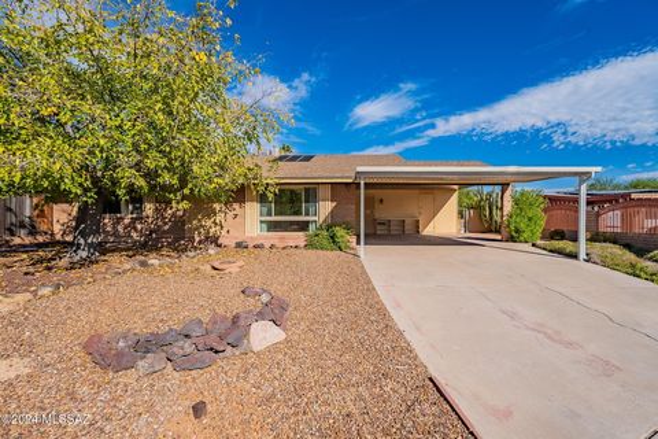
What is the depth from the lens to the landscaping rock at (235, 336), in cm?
346.2
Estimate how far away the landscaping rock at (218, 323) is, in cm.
367.3
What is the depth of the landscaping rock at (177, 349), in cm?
322.7
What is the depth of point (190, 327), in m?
3.514
